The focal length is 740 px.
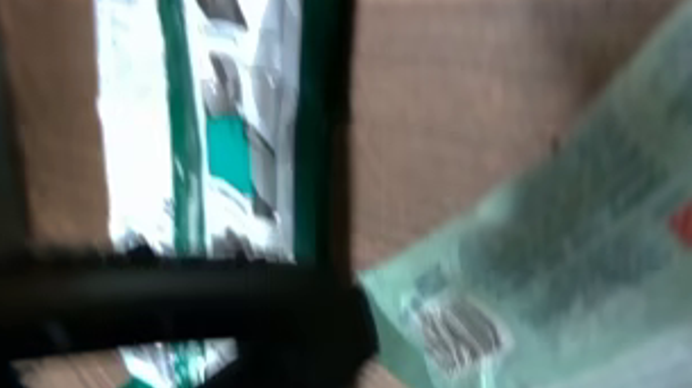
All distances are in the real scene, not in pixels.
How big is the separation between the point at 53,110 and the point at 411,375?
0.286m

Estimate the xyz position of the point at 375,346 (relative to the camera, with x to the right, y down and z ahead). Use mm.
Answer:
(5, 25, 118)

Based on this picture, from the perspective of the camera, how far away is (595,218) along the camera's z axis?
111 mm

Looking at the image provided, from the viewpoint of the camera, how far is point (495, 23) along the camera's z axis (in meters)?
0.147

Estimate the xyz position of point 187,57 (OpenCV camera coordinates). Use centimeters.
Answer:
(-4.8, -4.1, 22.4)

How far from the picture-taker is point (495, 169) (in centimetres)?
15.3

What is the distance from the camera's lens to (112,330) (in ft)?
0.334

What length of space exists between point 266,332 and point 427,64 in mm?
77

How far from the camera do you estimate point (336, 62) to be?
0.610 ft

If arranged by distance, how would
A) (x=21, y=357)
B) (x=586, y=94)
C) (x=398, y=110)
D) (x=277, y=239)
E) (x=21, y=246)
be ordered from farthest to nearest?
(x=21, y=246)
(x=277, y=239)
(x=398, y=110)
(x=586, y=94)
(x=21, y=357)

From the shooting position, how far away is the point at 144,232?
272 millimetres

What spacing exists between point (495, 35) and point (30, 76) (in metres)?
0.323

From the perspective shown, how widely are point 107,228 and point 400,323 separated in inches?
9.13

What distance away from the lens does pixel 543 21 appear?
138mm

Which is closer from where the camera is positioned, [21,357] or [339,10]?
[21,357]

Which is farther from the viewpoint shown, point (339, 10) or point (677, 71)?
point (339, 10)

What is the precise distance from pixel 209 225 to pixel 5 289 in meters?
0.129

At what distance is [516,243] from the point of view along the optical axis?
0.415 ft

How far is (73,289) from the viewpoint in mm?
107

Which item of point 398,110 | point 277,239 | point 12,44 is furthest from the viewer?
point 12,44

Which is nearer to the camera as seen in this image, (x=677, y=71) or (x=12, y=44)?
(x=677, y=71)

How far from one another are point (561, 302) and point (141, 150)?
0.591ft

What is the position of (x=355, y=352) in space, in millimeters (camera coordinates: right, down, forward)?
(1, 25, 117)
